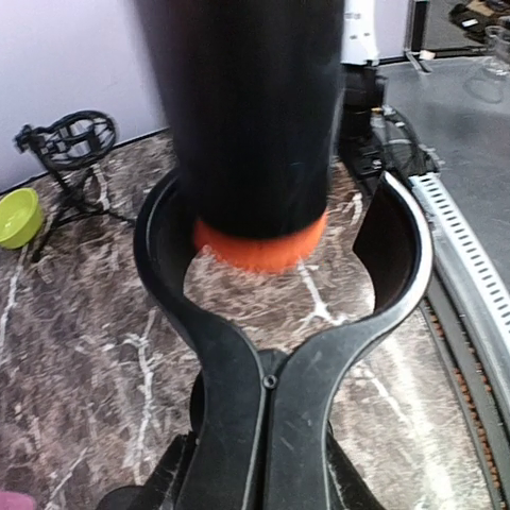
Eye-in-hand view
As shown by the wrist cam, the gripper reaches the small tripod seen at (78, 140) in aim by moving up.
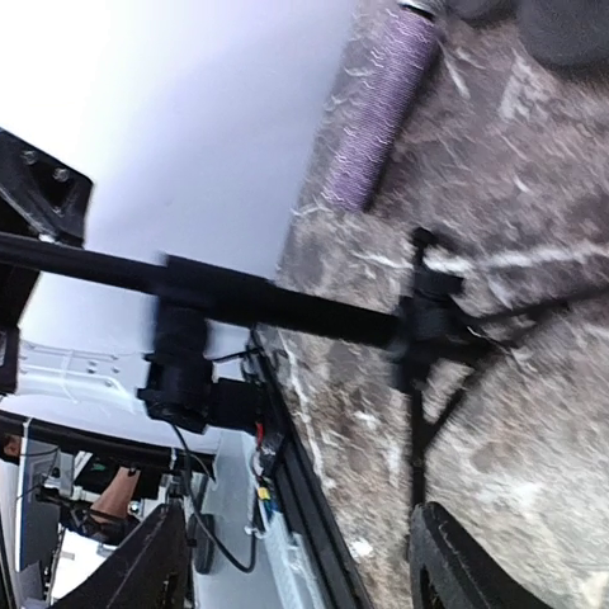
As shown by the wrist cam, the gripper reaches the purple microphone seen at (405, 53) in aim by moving up.
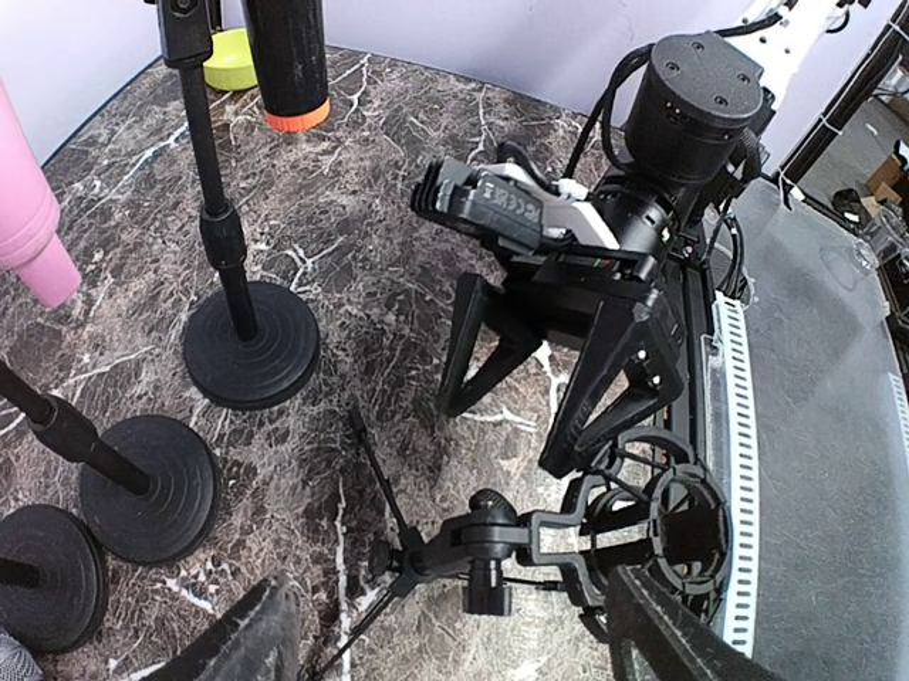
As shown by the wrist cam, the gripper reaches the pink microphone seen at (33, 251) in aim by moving up.
